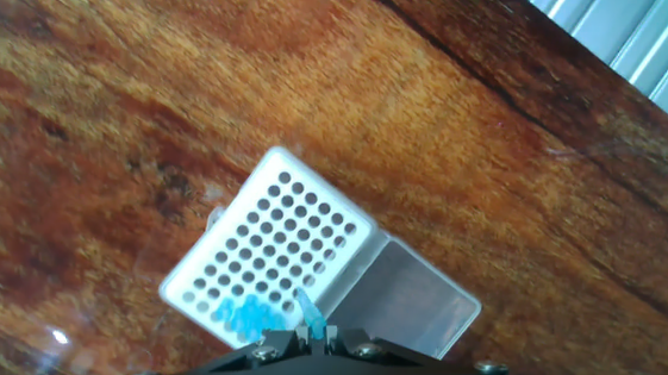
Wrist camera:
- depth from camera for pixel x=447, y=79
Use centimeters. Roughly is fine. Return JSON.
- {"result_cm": 39}
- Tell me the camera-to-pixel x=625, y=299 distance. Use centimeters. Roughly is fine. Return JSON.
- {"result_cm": 42}
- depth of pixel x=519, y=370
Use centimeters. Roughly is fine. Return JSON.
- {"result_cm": 42}
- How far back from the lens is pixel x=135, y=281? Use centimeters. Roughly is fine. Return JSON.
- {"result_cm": 38}
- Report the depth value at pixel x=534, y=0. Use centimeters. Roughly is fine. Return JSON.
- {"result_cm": 39}
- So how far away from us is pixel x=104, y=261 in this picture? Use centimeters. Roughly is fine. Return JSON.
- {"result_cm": 38}
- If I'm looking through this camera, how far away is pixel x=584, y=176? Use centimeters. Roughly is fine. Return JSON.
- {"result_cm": 41}
